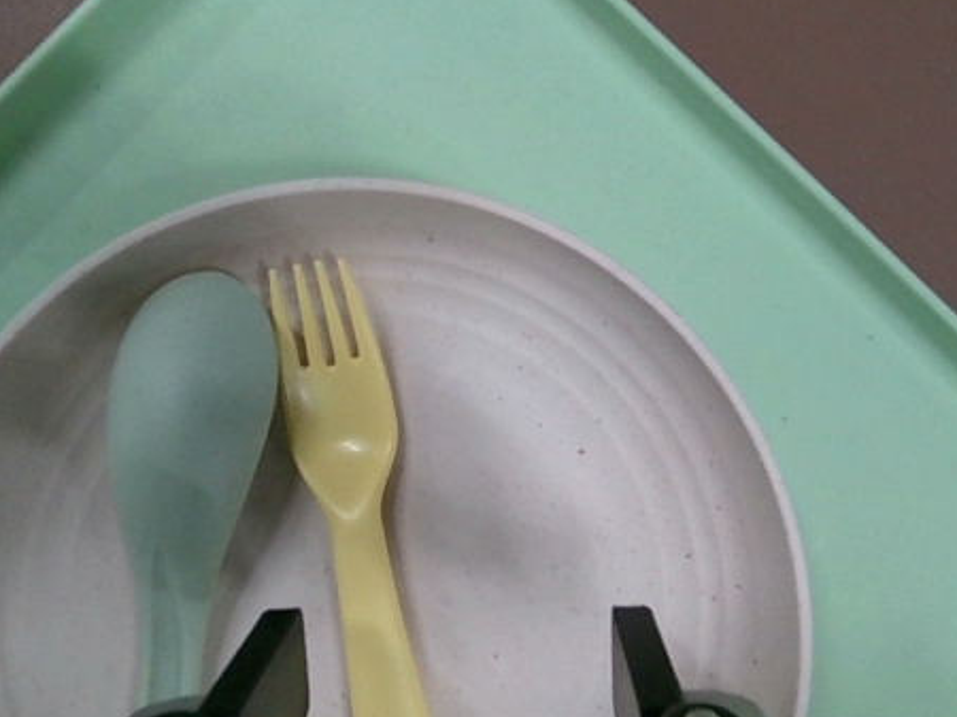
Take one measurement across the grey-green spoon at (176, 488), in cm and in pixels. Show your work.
Actual size ~ 2.8 cm
Endpoints: (114, 482), (245, 496)
Size in the image = sqrt((245 - 114)**2 + (496 - 482)**2) = 132 px
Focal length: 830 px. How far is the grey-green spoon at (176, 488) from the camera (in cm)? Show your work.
Distance from the camera = focal length * actual size / size in the image = 830 * 2.8 / 132 = 17.6 cm
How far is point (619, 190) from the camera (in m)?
0.21
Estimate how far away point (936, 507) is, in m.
0.21
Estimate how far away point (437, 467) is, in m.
0.20
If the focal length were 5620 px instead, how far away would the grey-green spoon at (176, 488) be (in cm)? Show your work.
Distance from the camera = focal length * actual size / size in the image = 5620 * 2.8 / 132 = 119.2 cm
